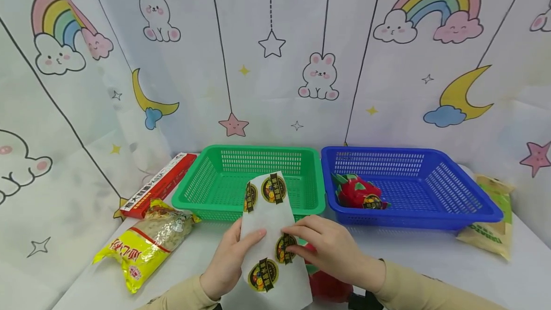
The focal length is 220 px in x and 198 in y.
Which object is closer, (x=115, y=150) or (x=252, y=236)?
(x=252, y=236)

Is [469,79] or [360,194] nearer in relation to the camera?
[360,194]

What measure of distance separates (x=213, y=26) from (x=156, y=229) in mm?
560

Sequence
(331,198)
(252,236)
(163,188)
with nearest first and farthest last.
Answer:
1. (252,236)
2. (331,198)
3. (163,188)

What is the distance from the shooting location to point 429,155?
64.6cm

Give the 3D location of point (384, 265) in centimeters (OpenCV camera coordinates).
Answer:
(15.3, 17.2, 31.5)

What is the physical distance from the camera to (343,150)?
0.685m

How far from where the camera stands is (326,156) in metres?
0.626

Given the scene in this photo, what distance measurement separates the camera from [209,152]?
25.92 inches

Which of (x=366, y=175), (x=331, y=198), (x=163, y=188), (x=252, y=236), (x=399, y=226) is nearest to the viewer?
(x=252, y=236)

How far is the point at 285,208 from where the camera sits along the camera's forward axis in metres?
0.368

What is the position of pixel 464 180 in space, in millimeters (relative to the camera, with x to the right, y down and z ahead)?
(462, 68, 547)

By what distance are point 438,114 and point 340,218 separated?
447 millimetres

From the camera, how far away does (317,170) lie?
578 mm

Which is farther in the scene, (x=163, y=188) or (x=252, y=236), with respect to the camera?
(x=163, y=188)

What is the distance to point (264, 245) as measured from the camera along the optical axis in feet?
1.114

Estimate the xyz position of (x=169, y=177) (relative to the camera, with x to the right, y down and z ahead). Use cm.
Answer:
(-31.9, 7.5, 66.1)

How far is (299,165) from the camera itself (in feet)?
2.243

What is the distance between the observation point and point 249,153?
67.5 centimetres

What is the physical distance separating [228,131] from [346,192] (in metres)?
0.439

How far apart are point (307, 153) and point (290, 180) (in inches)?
4.43

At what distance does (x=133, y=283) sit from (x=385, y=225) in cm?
56.8

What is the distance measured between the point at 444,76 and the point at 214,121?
0.676 m
